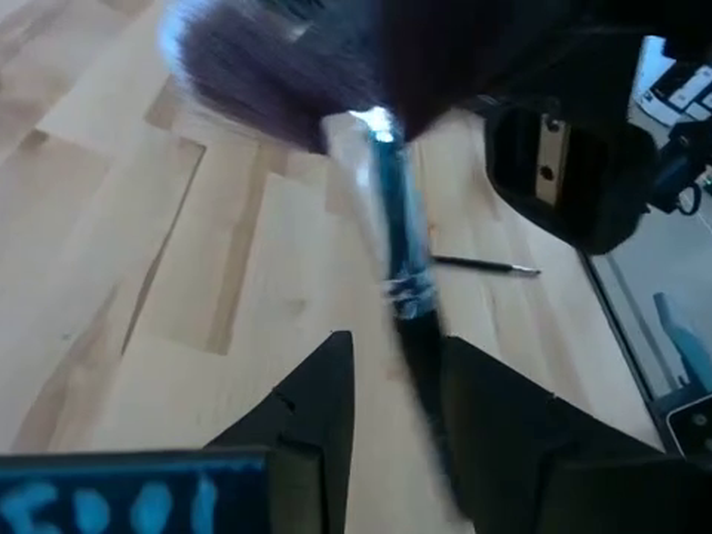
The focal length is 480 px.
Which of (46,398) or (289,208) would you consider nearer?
(46,398)

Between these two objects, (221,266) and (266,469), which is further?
(221,266)

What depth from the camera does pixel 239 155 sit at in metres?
0.329

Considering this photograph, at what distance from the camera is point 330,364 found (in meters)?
0.087

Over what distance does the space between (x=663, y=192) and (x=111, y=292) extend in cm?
73.4

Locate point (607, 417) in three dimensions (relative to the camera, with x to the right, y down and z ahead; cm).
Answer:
(17.4, 10.5, 32.9)

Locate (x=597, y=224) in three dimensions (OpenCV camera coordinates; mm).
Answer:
(80, -14, 159)

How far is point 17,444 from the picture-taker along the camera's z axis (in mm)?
164

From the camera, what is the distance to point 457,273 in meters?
0.357

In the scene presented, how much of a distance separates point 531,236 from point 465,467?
398mm

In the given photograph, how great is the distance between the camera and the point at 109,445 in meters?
0.178

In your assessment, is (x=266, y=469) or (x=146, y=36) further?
(x=146, y=36)

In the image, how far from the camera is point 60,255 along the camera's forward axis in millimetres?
220

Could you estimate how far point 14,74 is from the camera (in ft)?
0.922

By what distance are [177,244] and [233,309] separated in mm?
48

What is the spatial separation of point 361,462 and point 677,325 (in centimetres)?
54.8

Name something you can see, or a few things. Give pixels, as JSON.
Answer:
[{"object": "fan brush", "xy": [327, 89]}]

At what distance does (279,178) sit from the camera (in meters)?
0.333
